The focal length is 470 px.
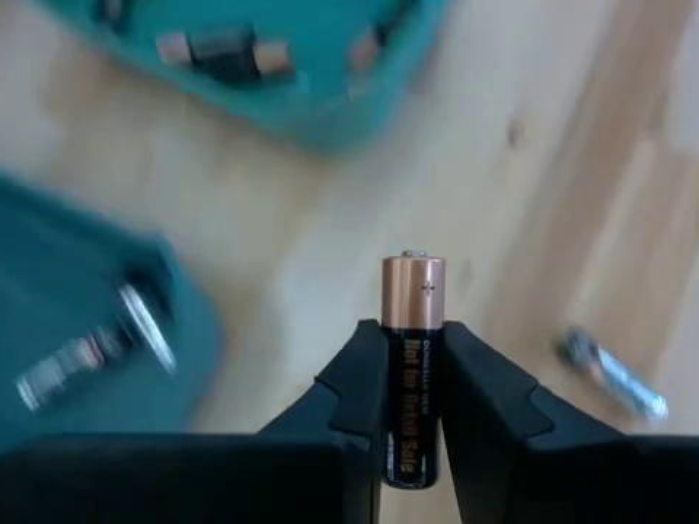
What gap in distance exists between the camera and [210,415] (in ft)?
0.696

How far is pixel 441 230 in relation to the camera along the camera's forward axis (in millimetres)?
223

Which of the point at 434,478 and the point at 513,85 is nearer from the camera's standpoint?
the point at 434,478

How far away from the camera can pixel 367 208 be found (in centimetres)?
22.7

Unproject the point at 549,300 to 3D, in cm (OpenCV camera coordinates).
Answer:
(9.2, 1.8, 21.3)

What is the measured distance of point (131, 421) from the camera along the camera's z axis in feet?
0.689

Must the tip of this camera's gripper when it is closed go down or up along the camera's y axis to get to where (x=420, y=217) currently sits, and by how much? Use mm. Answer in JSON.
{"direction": "up", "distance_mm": 41}

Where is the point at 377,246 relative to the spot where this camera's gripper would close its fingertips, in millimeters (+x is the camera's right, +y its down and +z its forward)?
(-1, -27, 114)

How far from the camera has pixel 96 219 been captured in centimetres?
18.0

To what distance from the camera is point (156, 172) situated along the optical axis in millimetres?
236

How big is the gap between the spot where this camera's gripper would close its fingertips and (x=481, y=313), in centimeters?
11.4

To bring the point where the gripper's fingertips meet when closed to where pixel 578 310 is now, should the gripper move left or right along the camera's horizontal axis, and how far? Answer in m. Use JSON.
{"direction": "right", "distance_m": 0.090}

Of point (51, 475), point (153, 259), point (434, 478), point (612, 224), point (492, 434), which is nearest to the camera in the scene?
point (51, 475)

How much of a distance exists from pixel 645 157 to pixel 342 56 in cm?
15.8

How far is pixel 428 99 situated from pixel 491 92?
32 millimetres

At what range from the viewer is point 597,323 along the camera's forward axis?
209mm

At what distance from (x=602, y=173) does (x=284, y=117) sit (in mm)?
155

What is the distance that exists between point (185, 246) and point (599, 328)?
0.644 ft

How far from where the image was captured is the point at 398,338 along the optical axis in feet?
0.298

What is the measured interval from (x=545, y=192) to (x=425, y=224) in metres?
0.060

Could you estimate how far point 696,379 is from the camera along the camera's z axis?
0.662ft

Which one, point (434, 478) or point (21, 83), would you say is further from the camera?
point (21, 83)

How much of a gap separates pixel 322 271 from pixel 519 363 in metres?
0.099

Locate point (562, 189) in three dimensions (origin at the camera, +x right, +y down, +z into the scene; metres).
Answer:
(0.103, -0.035, 0.223)

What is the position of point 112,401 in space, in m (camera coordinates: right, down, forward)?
(-0.105, 0.062, 0.212)

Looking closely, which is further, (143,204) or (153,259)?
(143,204)

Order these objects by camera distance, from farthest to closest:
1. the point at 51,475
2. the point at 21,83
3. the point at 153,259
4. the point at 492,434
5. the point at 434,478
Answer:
the point at 21,83
the point at 153,259
the point at 434,478
the point at 492,434
the point at 51,475
